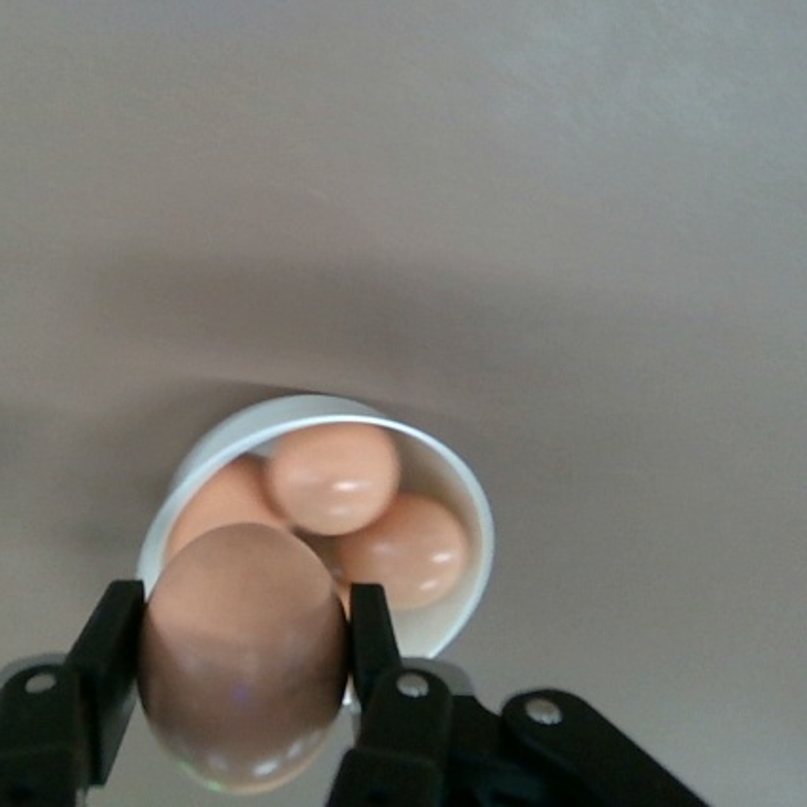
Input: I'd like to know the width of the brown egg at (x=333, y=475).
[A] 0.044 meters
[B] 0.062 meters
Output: A
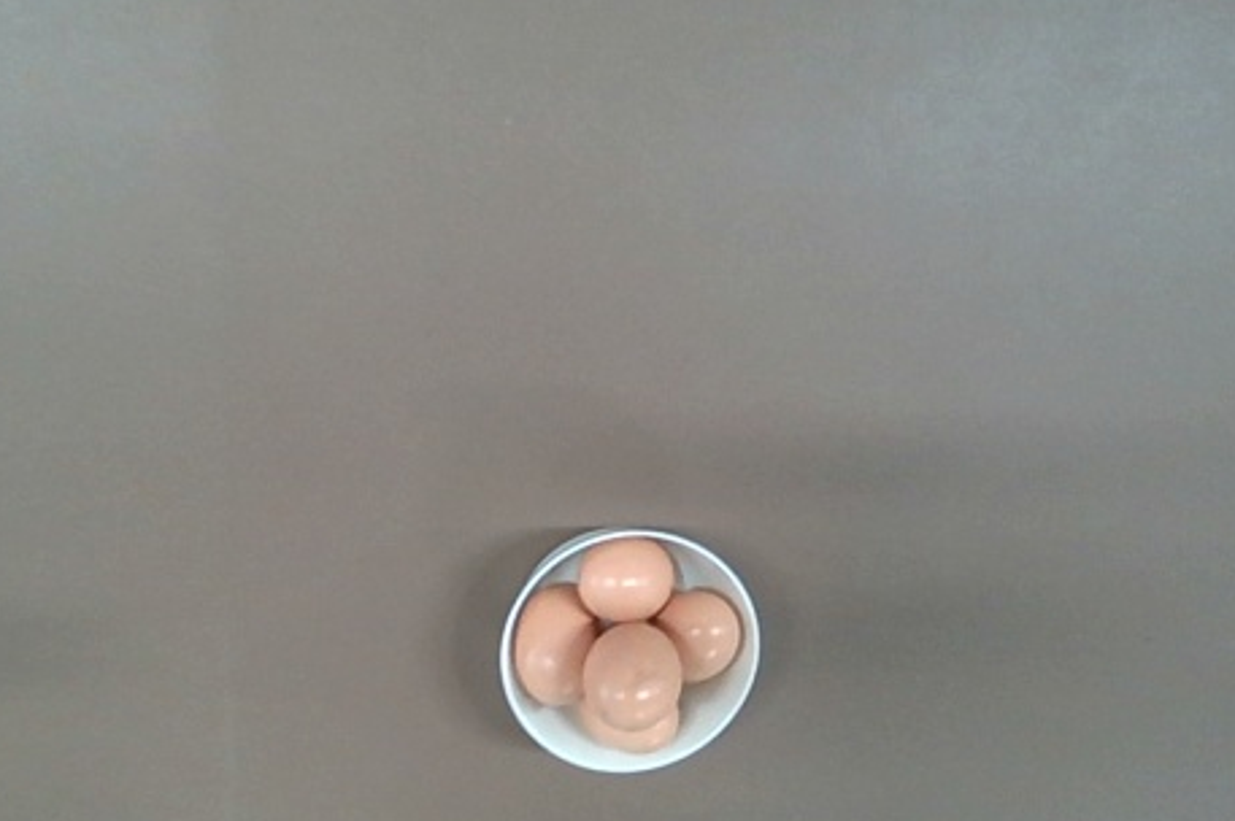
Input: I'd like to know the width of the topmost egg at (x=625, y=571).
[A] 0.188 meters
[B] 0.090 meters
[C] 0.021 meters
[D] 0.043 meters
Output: D
